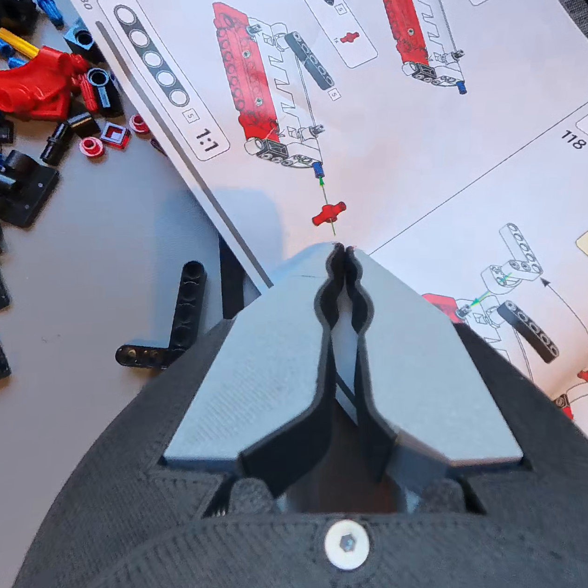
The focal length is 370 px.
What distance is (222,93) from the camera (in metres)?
0.151

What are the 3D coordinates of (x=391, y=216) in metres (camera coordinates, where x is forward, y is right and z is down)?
(0.152, 0.042, -0.032)

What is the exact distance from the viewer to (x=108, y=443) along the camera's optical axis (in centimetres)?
7.2

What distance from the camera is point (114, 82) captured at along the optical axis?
0.158 meters

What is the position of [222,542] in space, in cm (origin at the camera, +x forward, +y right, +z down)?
(5.2, -0.9, 3.3)

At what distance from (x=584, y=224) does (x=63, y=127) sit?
207 millimetres

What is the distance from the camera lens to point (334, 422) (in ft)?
0.470

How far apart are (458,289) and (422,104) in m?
0.087

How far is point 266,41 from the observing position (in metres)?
0.155

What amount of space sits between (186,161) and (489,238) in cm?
12.3

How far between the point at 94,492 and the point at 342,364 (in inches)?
3.62

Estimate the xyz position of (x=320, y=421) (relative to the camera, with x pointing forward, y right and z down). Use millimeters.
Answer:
(76, 6, 26)

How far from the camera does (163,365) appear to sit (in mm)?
137

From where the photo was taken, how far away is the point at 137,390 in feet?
0.467

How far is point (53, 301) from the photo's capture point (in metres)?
0.146

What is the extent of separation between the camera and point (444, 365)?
80mm
